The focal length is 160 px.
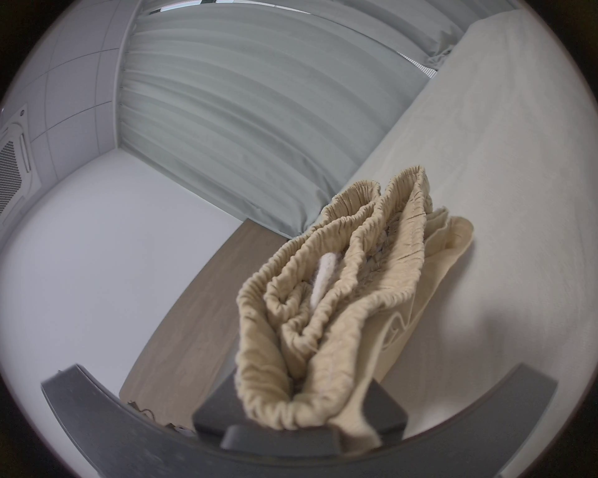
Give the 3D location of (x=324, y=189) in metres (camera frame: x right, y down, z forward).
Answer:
(0.171, -0.328, 1.021)

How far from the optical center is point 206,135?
37.48 inches

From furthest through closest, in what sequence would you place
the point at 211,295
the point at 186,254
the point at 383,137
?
the point at 186,254
the point at 211,295
the point at 383,137

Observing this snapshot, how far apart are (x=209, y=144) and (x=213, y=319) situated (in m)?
1.175

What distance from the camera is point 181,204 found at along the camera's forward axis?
3.917ft

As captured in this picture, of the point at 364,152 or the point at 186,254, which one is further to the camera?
the point at 186,254

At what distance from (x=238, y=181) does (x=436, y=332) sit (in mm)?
1311

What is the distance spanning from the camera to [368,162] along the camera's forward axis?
73.0cm

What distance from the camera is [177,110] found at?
2.761ft

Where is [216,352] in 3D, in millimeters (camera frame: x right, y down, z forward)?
(-422, 581, 673)

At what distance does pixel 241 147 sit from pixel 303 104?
499 mm

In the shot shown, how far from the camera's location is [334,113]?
71.7cm

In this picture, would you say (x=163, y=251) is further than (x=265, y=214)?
No

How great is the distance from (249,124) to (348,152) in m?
0.639

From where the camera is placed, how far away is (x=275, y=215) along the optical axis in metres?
1.262

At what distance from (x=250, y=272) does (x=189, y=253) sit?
0.461m

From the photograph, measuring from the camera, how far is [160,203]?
1101 mm

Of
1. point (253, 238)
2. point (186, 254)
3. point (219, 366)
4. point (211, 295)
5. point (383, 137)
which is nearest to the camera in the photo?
point (219, 366)

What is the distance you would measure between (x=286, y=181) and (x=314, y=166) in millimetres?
218

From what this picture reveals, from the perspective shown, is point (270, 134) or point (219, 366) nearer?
point (219, 366)

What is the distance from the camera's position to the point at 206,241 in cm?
111.3

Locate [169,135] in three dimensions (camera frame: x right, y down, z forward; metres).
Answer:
(-1.084, -0.880, 0.981)

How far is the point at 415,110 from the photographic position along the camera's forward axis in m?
0.452
